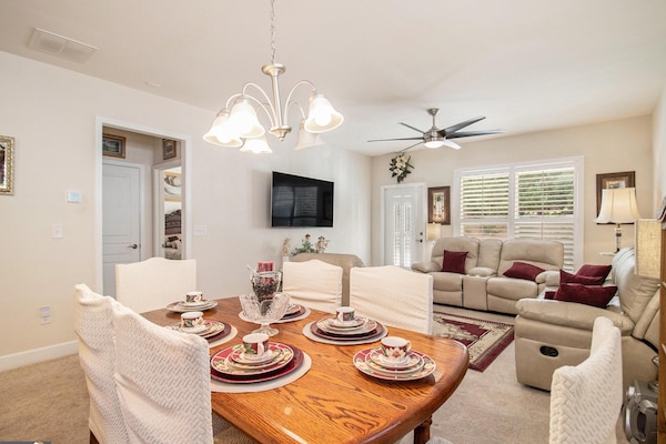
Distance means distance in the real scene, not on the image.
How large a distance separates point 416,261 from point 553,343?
4166 millimetres

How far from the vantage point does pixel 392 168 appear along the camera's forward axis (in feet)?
21.7

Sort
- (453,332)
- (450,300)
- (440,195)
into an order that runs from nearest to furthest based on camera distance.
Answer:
(453,332) → (450,300) → (440,195)

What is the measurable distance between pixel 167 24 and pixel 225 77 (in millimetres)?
833

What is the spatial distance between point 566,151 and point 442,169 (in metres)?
1.89

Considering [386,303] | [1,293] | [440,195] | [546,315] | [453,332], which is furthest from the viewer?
[440,195]

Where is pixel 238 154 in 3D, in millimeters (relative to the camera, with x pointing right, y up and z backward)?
(-1236, 873, -4300)

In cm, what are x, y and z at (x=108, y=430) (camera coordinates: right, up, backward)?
(-80, -74, -116)

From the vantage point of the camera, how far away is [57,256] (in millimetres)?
2946

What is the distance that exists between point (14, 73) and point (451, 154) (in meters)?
5.78

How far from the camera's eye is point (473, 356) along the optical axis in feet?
9.38

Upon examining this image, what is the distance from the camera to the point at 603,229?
15.1 feet

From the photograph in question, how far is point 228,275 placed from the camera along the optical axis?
417 centimetres

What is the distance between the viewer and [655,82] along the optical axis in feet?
11.0

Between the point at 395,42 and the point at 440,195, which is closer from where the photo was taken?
the point at 395,42

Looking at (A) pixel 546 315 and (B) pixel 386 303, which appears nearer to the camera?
(B) pixel 386 303

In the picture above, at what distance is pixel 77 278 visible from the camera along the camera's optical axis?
9.97ft

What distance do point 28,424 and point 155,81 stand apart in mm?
2892

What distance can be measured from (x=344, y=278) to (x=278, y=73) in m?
1.99

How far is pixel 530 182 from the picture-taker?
17.1ft

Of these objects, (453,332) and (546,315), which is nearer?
(546,315)

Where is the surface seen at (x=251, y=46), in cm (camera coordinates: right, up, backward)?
(-65, 140, -264)

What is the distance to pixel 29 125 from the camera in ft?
9.26
